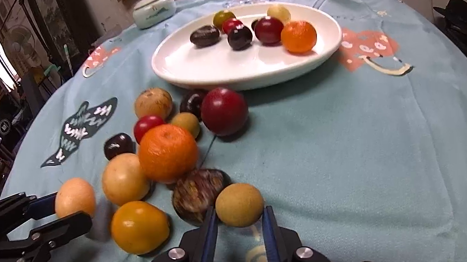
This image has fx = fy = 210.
Rotate the picture 90 degrees anticlockwise: which edge, bottom or top, is the yellow-orange fruit located at column 139, row 226 now closer to?

bottom

In an unmirrored copy of the camera image, which side of the yellow-orange fruit located at column 139, row 226 would the red plum located at column 224, row 111 appear on: left or right?

right

